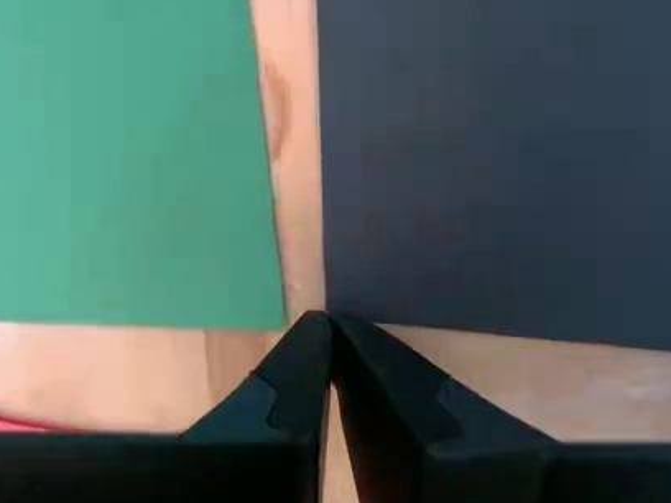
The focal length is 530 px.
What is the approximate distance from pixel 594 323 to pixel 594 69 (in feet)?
0.137

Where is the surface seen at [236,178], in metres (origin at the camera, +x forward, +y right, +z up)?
(0.107, -0.020, 0.015)

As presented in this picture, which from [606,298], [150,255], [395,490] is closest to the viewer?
[395,490]

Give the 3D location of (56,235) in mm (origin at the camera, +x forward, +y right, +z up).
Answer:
(121, -66, 4)

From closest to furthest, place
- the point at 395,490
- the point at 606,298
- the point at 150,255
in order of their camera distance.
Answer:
the point at 395,490 < the point at 606,298 < the point at 150,255

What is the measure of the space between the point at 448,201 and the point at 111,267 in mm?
76

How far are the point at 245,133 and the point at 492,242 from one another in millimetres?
51

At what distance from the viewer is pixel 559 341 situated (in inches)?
3.83

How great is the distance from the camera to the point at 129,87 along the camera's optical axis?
108 mm

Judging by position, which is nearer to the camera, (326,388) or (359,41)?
(326,388)

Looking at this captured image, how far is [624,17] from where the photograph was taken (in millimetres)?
85

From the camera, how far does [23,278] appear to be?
126 millimetres

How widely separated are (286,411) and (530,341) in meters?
0.054

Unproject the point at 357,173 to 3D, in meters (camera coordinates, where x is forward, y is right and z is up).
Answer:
(0.100, 0.004, 0.015)

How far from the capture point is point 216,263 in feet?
0.366

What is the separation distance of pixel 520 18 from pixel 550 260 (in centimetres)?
4.0

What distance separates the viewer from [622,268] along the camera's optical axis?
9.3 cm

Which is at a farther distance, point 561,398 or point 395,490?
point 561,398

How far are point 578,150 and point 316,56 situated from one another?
1.88 inches

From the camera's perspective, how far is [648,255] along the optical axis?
0.091m

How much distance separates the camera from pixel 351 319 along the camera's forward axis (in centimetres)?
10.0

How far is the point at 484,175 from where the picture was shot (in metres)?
0.095
